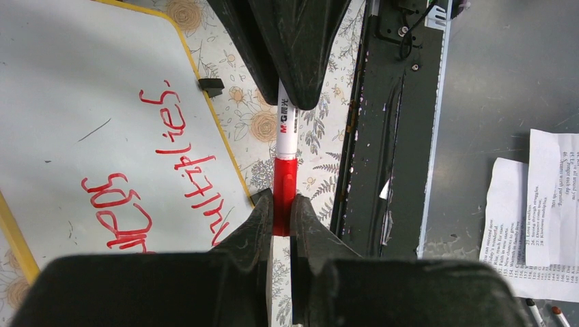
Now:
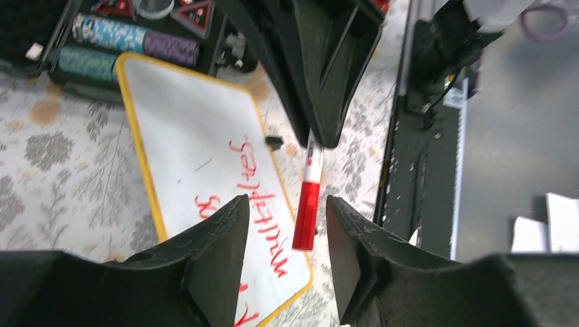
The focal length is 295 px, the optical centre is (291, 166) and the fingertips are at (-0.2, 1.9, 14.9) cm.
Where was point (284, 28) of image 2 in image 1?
out of view
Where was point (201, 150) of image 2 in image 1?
[91, 110]
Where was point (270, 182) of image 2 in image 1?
[208, 139]
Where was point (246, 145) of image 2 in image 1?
[167, 94]
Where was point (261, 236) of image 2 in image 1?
[197, 212]
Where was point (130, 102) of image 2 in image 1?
out of view
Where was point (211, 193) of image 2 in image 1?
[110, 169]
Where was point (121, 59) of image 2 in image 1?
out of view
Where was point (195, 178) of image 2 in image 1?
[80, 151]
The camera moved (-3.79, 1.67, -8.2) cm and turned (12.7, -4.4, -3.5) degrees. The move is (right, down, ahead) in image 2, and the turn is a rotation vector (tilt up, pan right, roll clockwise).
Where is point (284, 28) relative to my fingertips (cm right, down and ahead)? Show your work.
In image 1: out of view, so can't triangulate
Depth ≈ 14.8 cm
Right of the camera = (x - centre x) * depth / focal length = (284 - 291) * 14.8 / 295 = -0.4 cm
Down from the camera = (y - centre y) * depth / focal length = (28 - 166) * 14.8 / 295 = -6.9 cm
From the fingertips = (right, down, depth) - fingertips = (-0.4, -6.9, 14.8) - (-0.2, 1.9, 14.9) = (-0.2, -8.8, -0.1) cm
Between the fingers? no
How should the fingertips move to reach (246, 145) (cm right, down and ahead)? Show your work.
In image 1: (167, 94)
Lens distortion: small
Corrected for the turn = (167, 94) rotated by (-12.7, 4.4, 3.5) degrees = (199, 156)
Shift in x = 199 - 246 = -47 px
Pixels from centre = 199 - 291 = -92 px
Depth = (focal length * move right - pixels from centre * move ahead) / shift = (295 * (-3.79) - (-92) * (-8.2)) / (-47) = (-1118.05 - 754.4) / (-47) = -1872.45 / (-47) = 39.8 cm
Right of the camera = (x - centre x) * depth / focal length = (246 - 291) * 39.8 / 295 = -6.1 cm
Down from the camera = (y - centre y) * depth / focal length = (145 - 166) * 39.8 / 295 = -2.8 cm
From the fingertips = (right, down, depth) - fingertips = (-6.1, -2.8, 39.8) - (-0.2, 1.9, 14.9) = (-5.9, -4.7, 24.9) cm
Between the fingers? no
